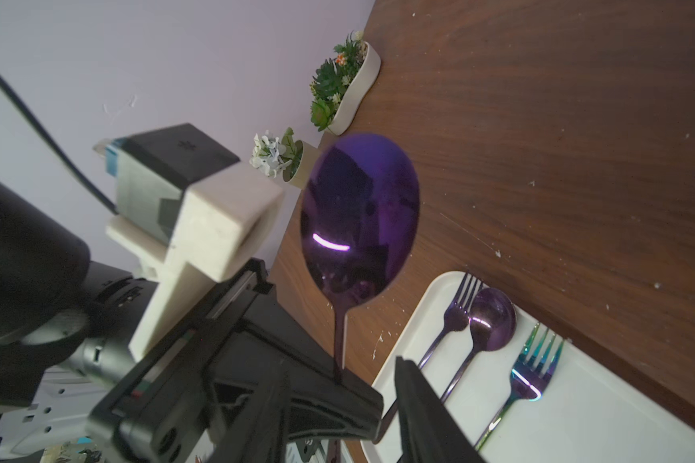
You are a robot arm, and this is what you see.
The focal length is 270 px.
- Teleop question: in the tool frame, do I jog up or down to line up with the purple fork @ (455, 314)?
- It's down.
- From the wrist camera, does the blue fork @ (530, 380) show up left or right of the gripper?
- Pretty sure it's right.
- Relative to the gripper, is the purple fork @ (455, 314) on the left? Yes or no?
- no
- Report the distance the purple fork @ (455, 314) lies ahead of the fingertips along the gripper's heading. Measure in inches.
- About 5.2 inches.
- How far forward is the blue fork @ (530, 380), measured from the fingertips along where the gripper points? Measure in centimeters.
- 7.1 centimeters from the fingertips.
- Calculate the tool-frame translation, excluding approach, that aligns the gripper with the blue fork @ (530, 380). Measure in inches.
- You'd move 5.9 inches to the right and 4.0 inches down.
